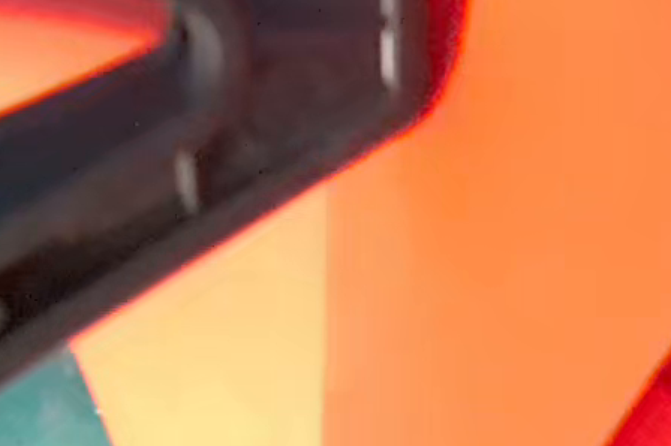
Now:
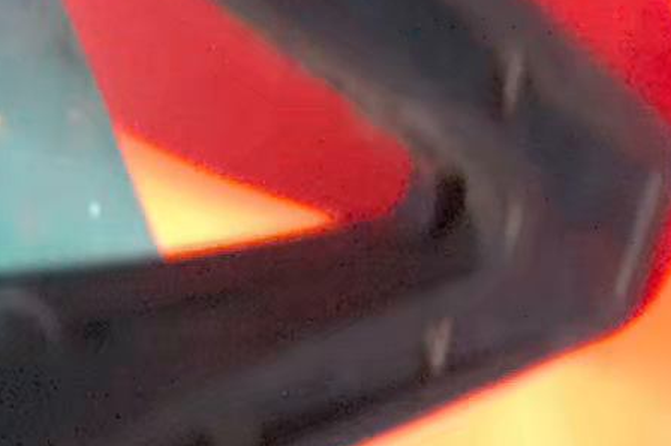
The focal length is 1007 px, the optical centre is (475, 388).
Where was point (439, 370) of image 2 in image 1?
moved
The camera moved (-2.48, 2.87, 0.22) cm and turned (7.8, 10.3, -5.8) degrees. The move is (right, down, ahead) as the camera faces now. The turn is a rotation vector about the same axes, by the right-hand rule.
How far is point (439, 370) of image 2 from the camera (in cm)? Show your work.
In image 1: it moved, so can't triangulate
Depth: about 6.7 cm
